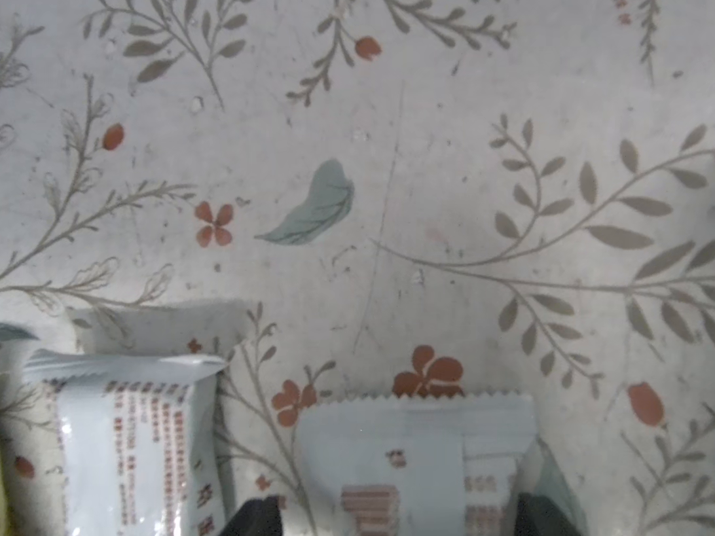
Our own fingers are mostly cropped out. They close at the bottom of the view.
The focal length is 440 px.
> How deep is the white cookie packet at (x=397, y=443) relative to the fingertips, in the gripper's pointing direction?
9 mm
